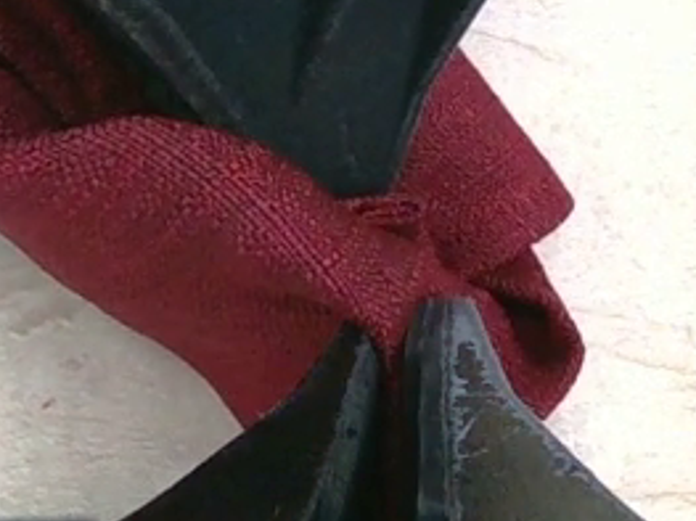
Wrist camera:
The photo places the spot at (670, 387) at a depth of 21.6 cm.
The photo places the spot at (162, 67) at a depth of 12.1 cm.
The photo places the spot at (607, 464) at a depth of 21.1 cm.
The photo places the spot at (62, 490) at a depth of 17.3 cm.
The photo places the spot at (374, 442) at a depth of 10.2 cm.
